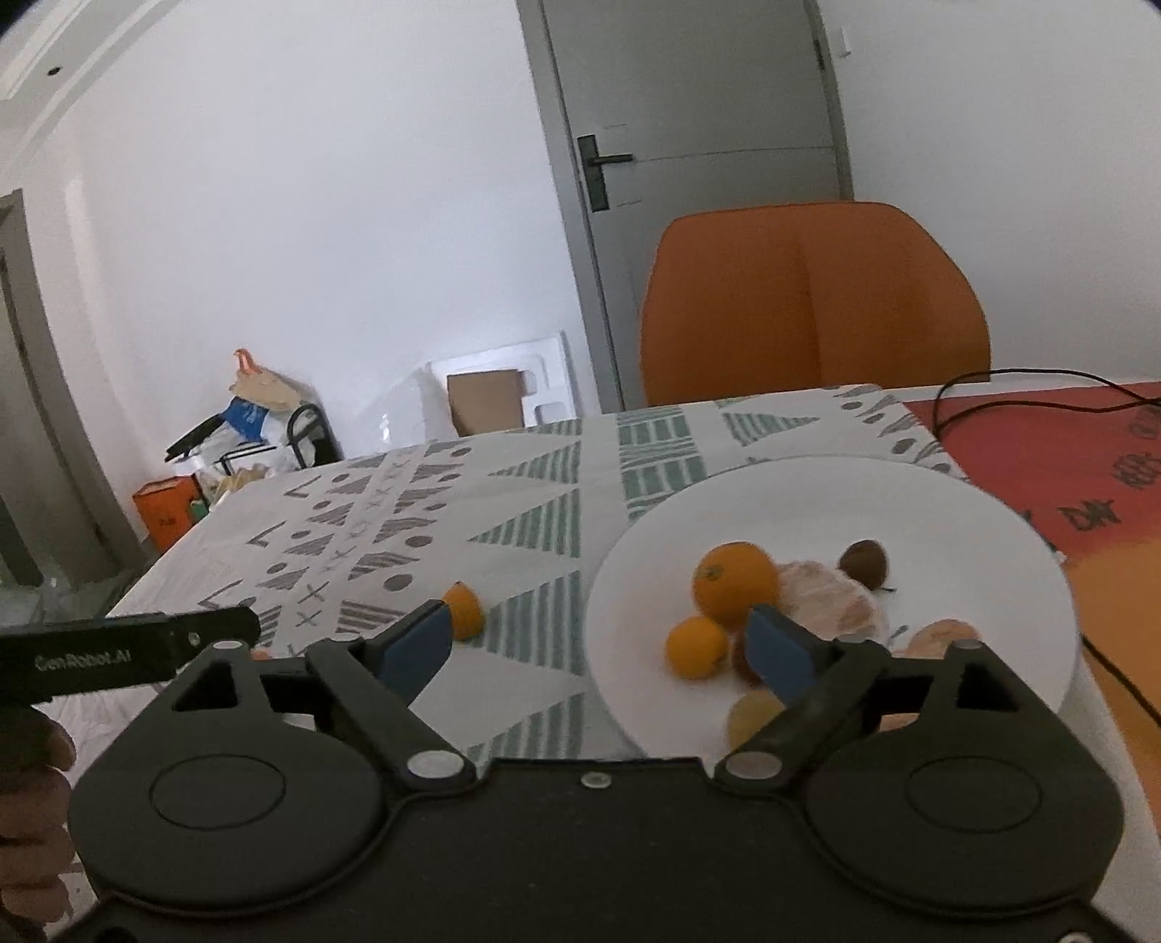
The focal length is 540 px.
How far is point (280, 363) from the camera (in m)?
1.731
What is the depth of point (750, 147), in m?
1.325
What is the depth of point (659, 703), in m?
0.184
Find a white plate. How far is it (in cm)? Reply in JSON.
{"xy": [965, 558], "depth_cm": 20.8}
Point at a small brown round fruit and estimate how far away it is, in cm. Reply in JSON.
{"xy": [864, 561], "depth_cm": 22.4}
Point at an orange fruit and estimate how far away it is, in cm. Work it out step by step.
Location: (735, 577)
Edges: (697, 607), (770, 559)
Size in the image = sqrt((770 - 697)^2 + (607 - 559)^2) = 87 px
Actual size ≈ 3.7 cm
Distance from the camera = focal length * actual size / size in the image = 540 * 3.7 / 87 = 23.0 cm
